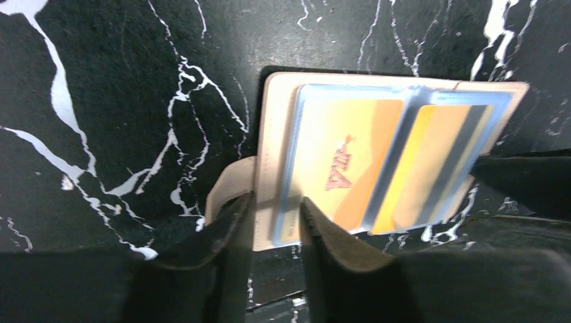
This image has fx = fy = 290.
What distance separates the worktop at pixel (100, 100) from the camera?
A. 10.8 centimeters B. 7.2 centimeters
A
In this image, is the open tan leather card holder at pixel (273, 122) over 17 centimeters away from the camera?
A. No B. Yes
A
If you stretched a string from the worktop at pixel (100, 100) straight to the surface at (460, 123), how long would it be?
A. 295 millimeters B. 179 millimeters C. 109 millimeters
B
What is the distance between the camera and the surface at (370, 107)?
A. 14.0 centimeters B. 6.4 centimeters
A
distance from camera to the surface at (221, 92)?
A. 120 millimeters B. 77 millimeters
A
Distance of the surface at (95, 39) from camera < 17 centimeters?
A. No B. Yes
B
